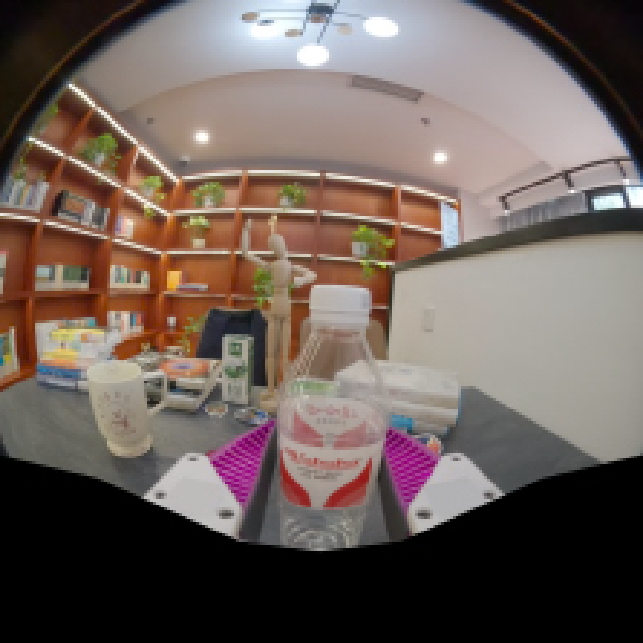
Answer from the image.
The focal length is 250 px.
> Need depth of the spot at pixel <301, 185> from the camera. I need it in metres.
around 2.32 meters
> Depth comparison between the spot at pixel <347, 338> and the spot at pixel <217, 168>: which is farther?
the spot at pixel <217, 168>
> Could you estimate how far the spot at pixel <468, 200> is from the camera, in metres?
around 2.28 meters
